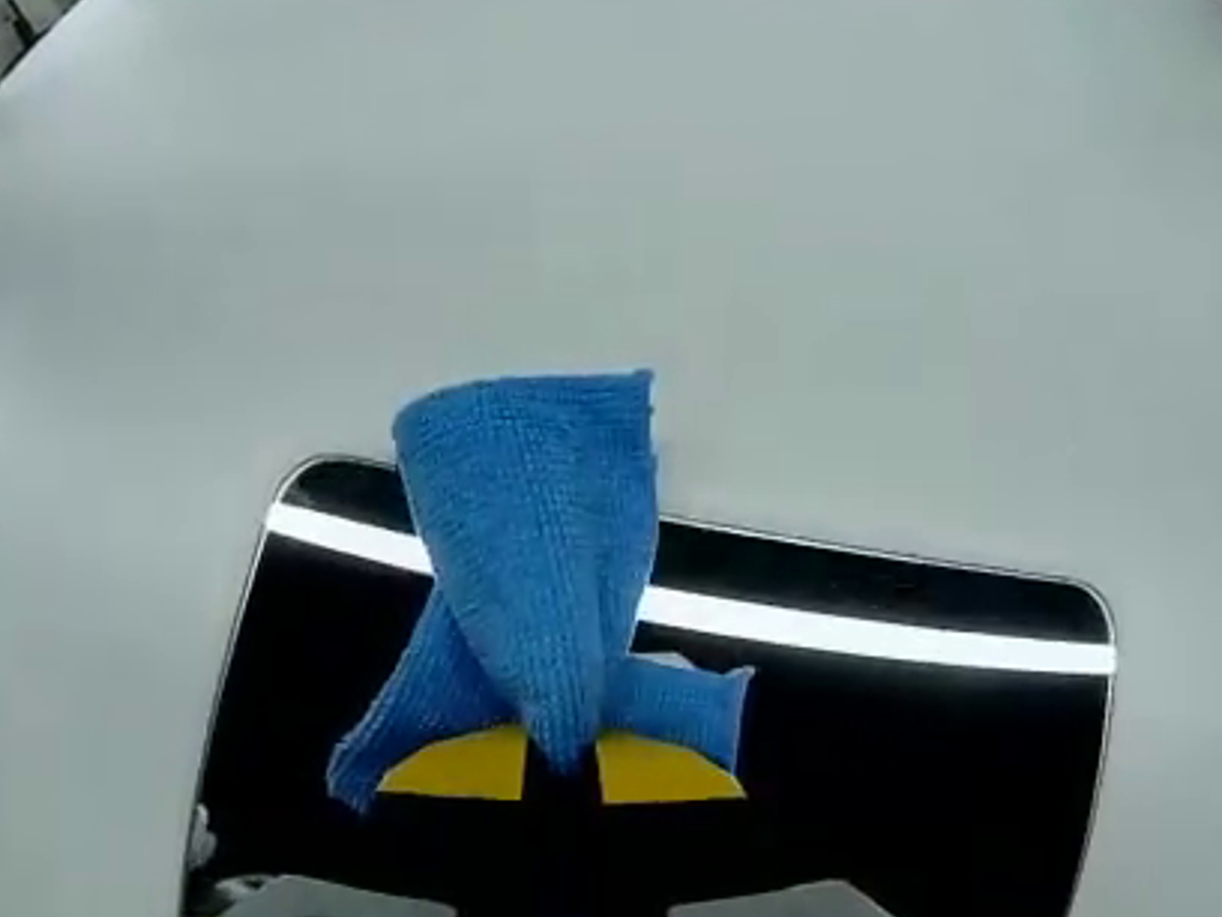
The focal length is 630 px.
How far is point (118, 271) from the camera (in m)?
0.214
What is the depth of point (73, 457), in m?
0.185
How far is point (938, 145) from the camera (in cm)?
18.5
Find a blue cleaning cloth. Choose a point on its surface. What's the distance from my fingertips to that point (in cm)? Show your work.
Where the fingertips would meet: at (576, 708), depth ~ 12.8 cm
Blue cleaning cloth: at (528, 471), depth ~ 11.3 cm
Ahead = object depth - fingertip depth = 11.3 - 12.8 = -1.5 cm
Right of the fingertips ~ -1.0 cm
Down from the fingertips ~ -5.2 cm
Total distance = sqrt(ahead**2 + right**2 + down**2) = sqrt((-1.5)**2 + (-1.0)**2 + (-5.2)**2) = 5.5 cm
